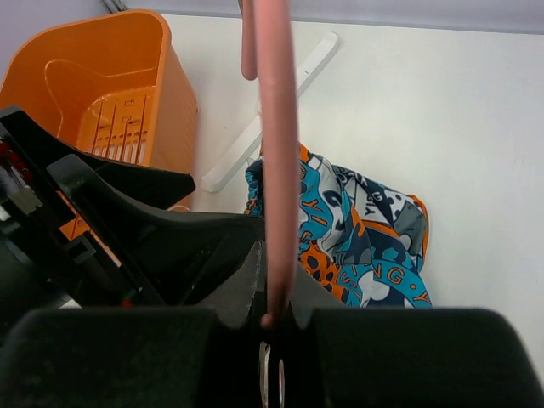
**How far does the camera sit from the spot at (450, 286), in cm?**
43.1 cm

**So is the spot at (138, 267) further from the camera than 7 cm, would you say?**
yes

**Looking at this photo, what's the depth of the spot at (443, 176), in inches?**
19.2 in

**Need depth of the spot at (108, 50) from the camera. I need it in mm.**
571 mm

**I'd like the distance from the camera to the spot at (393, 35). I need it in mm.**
609 mm

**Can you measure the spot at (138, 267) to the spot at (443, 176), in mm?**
468 mm

